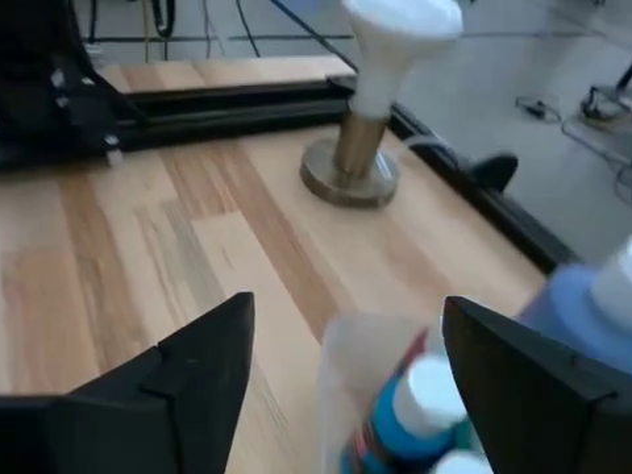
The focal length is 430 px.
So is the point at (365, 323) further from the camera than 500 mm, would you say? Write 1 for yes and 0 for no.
0
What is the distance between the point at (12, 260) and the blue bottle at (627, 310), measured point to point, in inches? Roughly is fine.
That's roughly 14 in.
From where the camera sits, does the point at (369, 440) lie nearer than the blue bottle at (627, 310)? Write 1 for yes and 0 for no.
0
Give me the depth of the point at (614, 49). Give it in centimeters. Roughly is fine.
It's 421 cm away.
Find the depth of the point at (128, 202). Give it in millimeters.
It's 349 mm away.
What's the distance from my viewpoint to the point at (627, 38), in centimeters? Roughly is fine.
About 457 cm.
